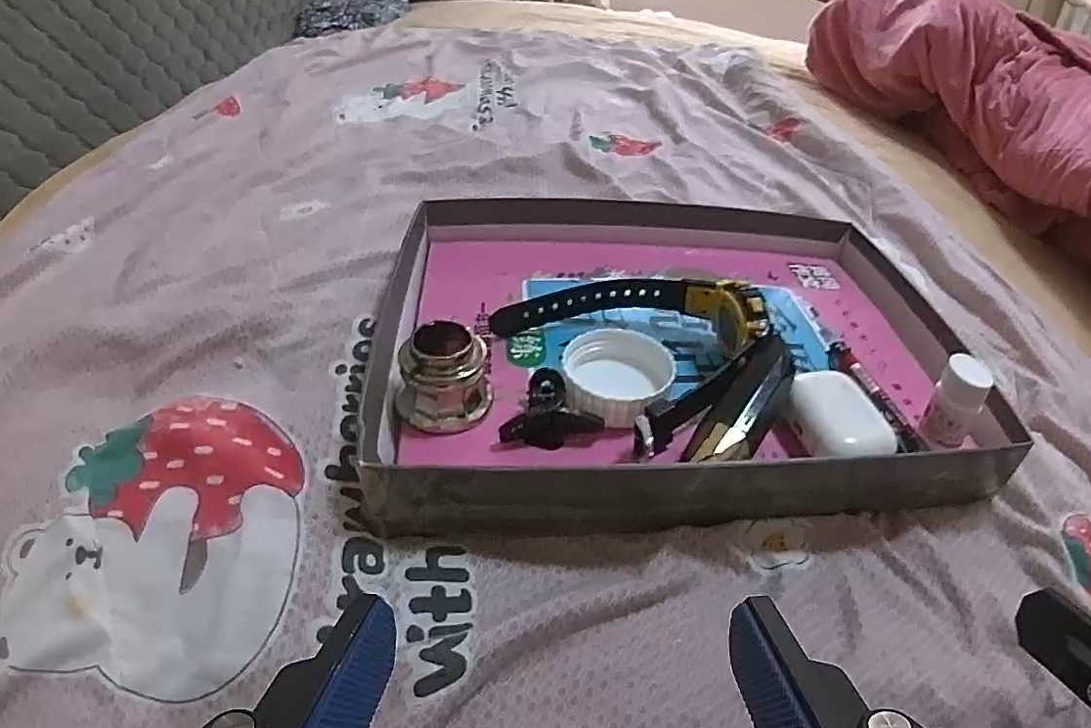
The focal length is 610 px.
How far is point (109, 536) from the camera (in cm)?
19.2
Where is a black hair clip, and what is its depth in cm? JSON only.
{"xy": [547, 422], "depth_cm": 24.8}
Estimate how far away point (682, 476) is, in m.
0.211
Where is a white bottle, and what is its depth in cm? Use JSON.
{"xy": [958, 396], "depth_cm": 23.9}
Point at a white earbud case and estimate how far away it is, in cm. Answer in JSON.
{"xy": [840, 416], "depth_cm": 24.6}
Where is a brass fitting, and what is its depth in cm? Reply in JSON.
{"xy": [440, 376], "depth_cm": 23.8}
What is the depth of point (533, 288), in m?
0.338
